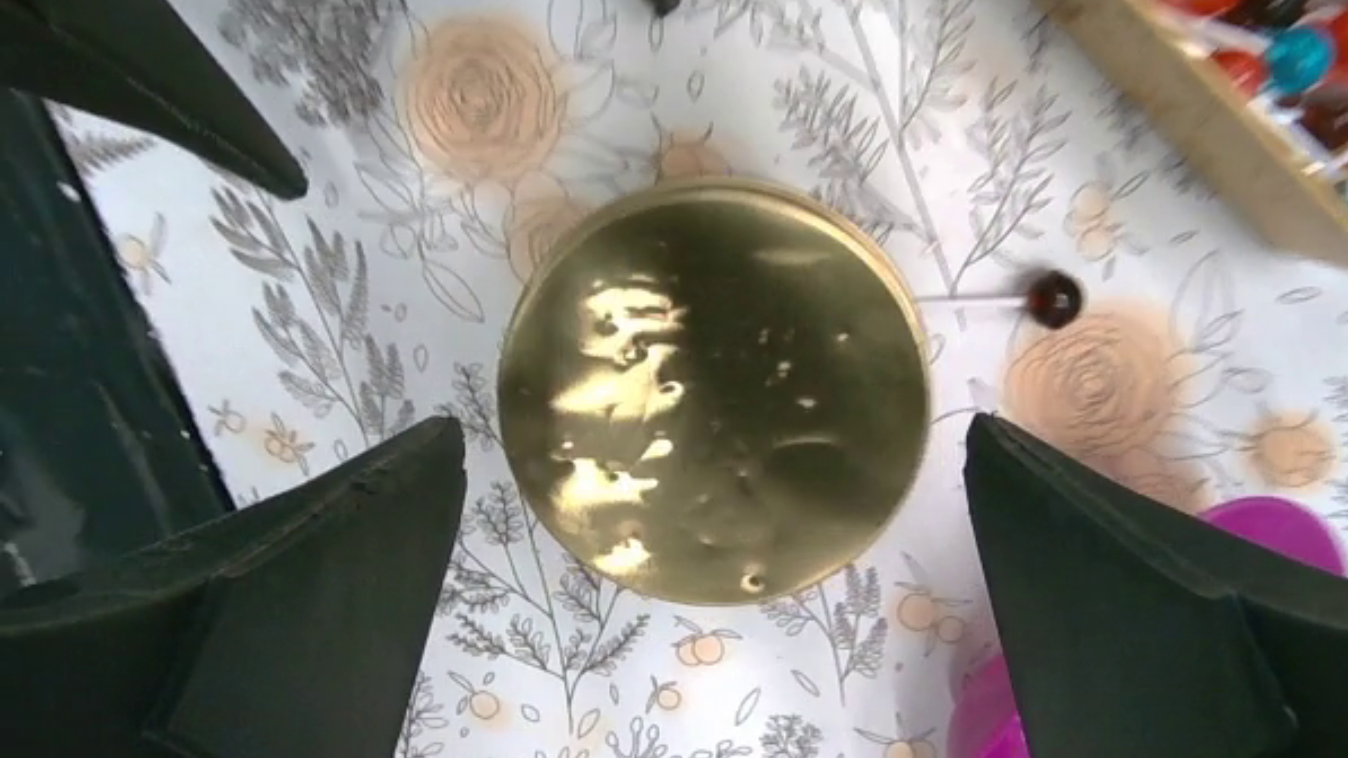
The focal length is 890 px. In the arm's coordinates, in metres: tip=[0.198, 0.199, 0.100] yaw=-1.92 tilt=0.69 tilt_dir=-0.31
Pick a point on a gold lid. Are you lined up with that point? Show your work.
Gold lid: at (714, 375)
Going straight down, the gripper lands at: (720, 406)
Error right in the picture ≈ -0.001 m
Error up in the picture ≈ 0.006 m
Picture right, in the arm's axes = (cos(yaw), sin(yaw)) = (cos(-1.92), sin(-1.92)) = (-0.342, -0.940)
Picture up, in the arm's axes = (-sin(yaw), cos(yaw)) = (0.940, -0.342)
Move = error right × picture right + error up × picture up = -0.001 × (-0.342, -0.940) + 0.006 × (0.940, -0.342) = (0.006, -0.001) m
Target = tip + move = (0.198, 0.199) + (0.006, -0.001) = (0.204, 0.198) m
Distance to move = √(0.006² + (-0.001)²) = 0.006 m
Lined up (within 0.02 m)? 0.006 < 0.02, so yes
